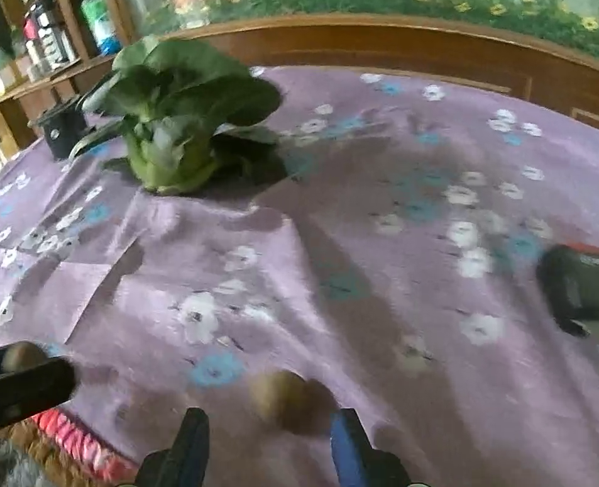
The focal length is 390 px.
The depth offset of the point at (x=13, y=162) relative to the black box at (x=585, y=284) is 10.9 inches.
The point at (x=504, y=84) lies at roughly 34.9 inches from the camera.
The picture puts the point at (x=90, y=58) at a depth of 50.2 inches.
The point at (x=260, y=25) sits 40.1 inches from the camera.
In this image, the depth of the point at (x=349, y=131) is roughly 12.8 inches.
